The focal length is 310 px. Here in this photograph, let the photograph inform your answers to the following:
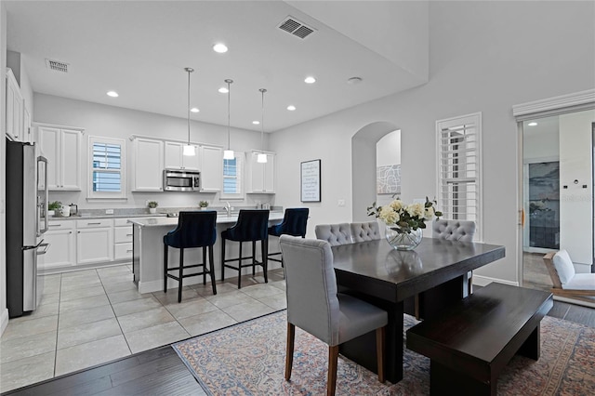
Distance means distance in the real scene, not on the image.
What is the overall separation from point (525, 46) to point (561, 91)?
707 mm

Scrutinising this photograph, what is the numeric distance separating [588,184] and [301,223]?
3.61 m

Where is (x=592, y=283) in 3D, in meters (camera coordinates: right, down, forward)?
(3.22, 0.94, 3.35)

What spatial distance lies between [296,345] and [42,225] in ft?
10.3

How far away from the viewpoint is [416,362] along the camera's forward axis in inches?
89.1

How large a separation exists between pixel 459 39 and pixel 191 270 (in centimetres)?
486

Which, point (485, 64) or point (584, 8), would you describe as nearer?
point (584, 8)

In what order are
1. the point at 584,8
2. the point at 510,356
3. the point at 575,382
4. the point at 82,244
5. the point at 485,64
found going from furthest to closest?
1. the point at 82,244
2. the point at 485,64
3. the point at 584,8
4. the point at 575,382
5. the point at 510,356

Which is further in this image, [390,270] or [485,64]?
[485,64]

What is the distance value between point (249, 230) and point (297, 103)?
2.70 metres

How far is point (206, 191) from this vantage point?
6.82 meters

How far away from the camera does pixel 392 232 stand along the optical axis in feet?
8.64

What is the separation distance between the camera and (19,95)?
3.44m

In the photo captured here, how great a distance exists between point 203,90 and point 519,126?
14.6 feet

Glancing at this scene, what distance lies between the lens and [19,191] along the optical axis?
2998 millimetres

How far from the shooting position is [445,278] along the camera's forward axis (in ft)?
6.66

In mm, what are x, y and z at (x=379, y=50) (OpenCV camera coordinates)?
(993, -1778, 3705)

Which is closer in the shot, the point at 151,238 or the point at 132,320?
the point at 132,320

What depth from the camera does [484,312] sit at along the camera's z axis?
2.11 metres

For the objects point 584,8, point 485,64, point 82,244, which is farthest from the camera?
point 82,244

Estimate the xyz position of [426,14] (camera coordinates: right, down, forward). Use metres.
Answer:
(1.91, -2.73, 4.56)

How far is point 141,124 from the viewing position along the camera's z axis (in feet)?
19.9

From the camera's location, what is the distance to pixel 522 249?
383 centimetres
